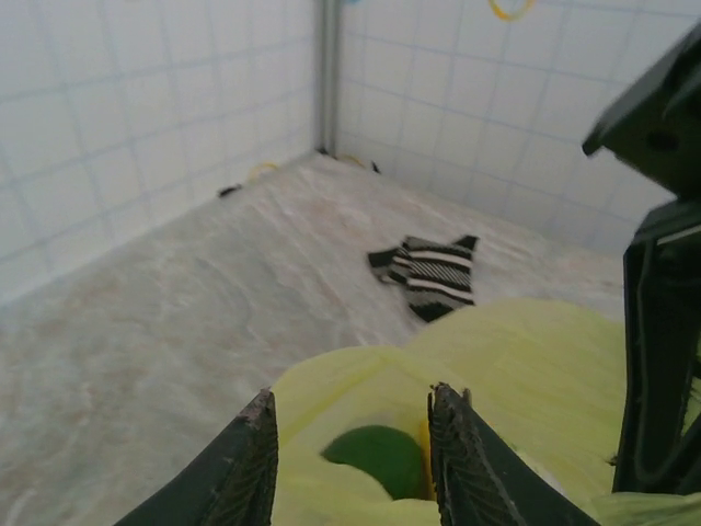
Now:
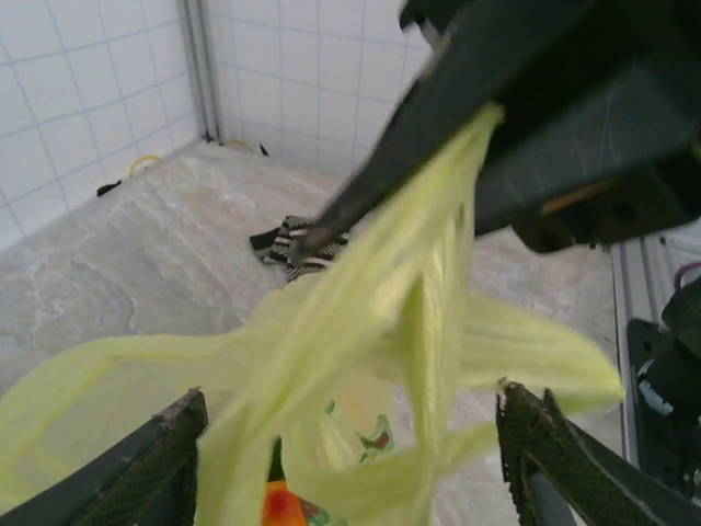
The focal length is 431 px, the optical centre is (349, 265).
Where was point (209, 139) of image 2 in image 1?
[323, 152]
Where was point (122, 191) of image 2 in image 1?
[242, 195]
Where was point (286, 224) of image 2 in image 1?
[406, 244]
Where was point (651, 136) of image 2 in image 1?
moved
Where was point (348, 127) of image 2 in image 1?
[470, 151]
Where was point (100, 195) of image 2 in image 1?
[221, 197]
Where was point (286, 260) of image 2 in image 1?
[405, 282]
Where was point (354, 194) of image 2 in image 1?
moved
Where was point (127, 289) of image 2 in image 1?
[246, 292]
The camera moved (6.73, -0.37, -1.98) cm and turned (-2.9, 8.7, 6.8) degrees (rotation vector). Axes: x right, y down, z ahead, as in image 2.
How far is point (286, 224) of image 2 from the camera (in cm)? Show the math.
In image 1: (406, 244)
Lens distortion: small
Corrected for the turn = (406, 244) rotated by (2.9, -8.7, -6.8) degrees = (336, 220)
Shift in x = 336 - 286 = 50 px
Pixels from centre = 336 - 349 = -13 px
Depth = (focal length × move right - pixels from centre × move ahead) / shift = (431 × 6.73 - (-13) × (-1.98)) / 50 = (2900.63 - 25.74) / 50 = 2874.89 / 50 = 57.5 cm
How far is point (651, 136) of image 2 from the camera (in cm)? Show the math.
In image 1: it moved, so can't triangulate
Depth by eye ≈ 8.3 cm
